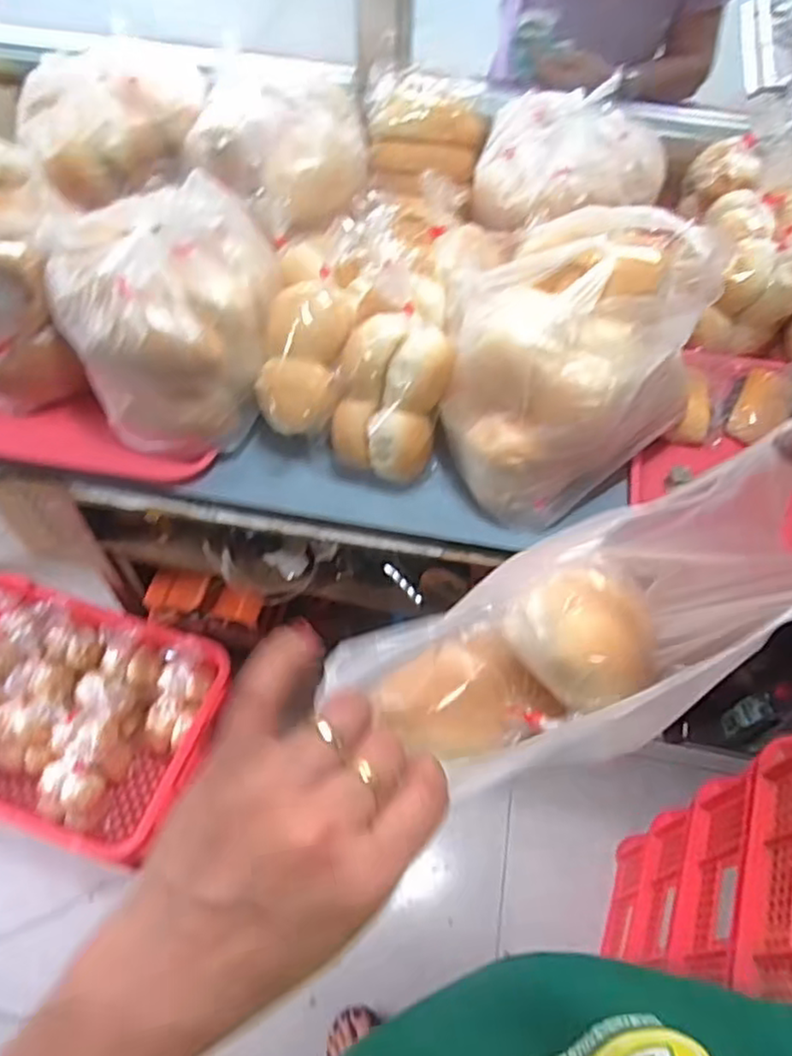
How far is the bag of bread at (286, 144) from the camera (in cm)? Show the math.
Edges: (184, 154), (366, 154)
Physical size ~ 22.2 cm
Size in the image = 366 - 184 = 182 px
Focal length ~ 670 px
Distance = focal length * physical size / size in the image = 670 * 22.2 / 182 = 81.7 cm
